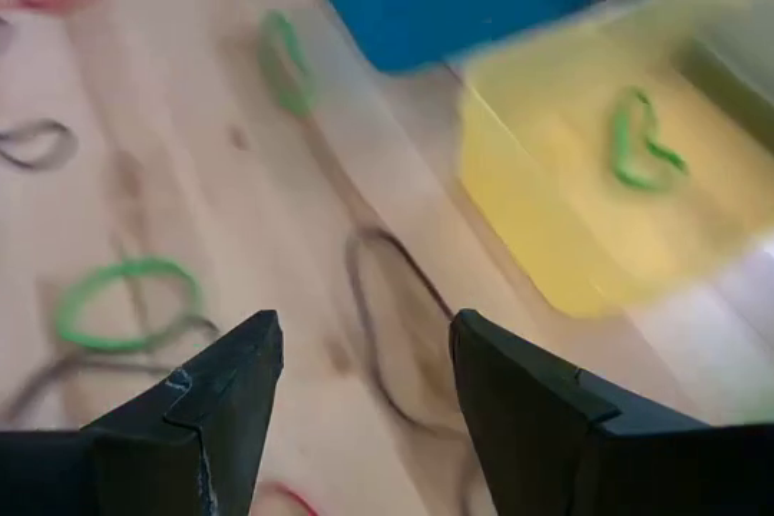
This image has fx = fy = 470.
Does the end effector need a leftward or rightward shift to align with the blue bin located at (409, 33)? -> right
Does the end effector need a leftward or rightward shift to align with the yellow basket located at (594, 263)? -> right
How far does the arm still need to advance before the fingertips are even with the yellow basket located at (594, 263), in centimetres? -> approximately 6.8 centimetres
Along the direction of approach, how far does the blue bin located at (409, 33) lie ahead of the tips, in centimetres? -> approximately 20.7 centimetres
